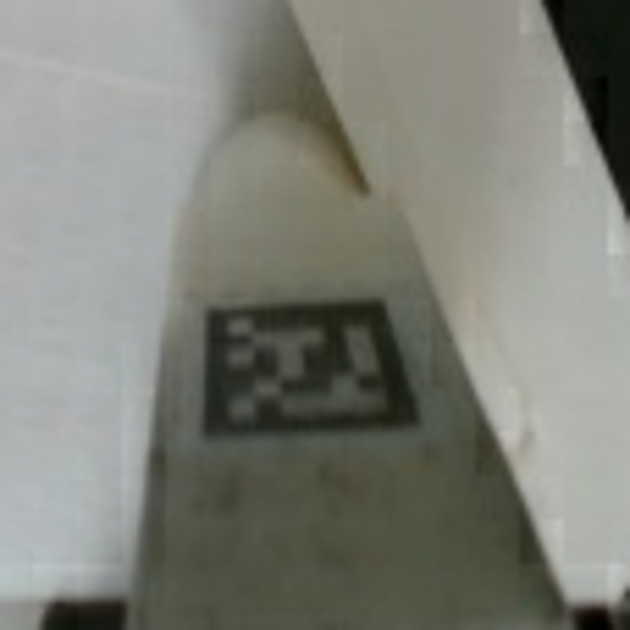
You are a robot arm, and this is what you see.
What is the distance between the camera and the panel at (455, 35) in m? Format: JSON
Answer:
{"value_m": 0.117}
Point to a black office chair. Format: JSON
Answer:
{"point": null}
